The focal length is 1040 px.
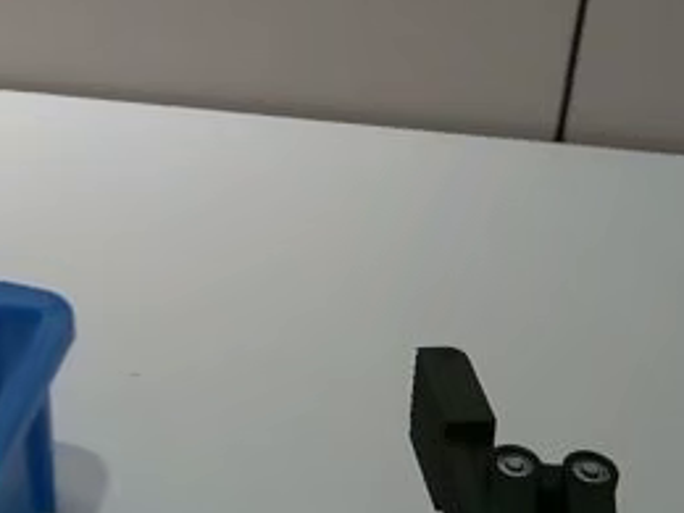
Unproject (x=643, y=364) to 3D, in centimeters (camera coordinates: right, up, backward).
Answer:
(11.1, -3.9, -42.1)

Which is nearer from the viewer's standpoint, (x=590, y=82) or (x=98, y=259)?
(x=98, y=259)

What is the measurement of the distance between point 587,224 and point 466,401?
0.340 metres

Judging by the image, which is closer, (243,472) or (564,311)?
(243,472)

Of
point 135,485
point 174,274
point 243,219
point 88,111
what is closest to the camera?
point 135,485

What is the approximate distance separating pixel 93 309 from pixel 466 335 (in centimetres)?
14.9

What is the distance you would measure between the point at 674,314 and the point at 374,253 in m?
0.121

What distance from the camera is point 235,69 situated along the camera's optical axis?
555 mm

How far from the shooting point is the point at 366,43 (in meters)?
0.541

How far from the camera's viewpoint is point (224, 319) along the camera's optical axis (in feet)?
1.387

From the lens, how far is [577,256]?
1.544 feet

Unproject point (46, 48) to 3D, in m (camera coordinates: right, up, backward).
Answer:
(-0.165, 0.116, -0.557)

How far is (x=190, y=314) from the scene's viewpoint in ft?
1.385

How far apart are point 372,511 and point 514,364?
3.71 inches

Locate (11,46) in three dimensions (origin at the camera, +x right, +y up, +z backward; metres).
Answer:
(-0.185, 0.118, -0.557)

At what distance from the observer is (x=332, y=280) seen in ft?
1.470

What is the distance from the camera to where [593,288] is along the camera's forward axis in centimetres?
45.6

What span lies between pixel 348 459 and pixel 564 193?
196 mm

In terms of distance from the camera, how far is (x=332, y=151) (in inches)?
20.64

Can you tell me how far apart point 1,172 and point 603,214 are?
0.284 m

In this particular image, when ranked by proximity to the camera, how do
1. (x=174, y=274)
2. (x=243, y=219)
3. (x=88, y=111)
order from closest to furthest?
(x=174, y=274)
(x=243, y=219)
(x=88, y=111)

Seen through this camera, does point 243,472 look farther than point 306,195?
No

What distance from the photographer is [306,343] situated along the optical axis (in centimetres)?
41.5
